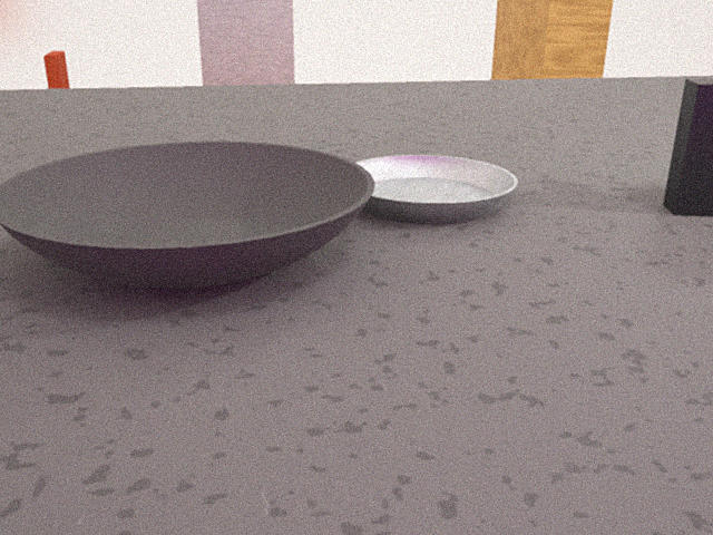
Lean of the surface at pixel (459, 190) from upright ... 90°
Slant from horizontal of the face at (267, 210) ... 27°
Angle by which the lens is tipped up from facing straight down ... 67°
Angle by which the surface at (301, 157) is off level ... 60°
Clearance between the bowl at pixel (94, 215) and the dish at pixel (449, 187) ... 1.6 centimetres
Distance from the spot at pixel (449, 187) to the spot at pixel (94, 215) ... 19.8 centimetres
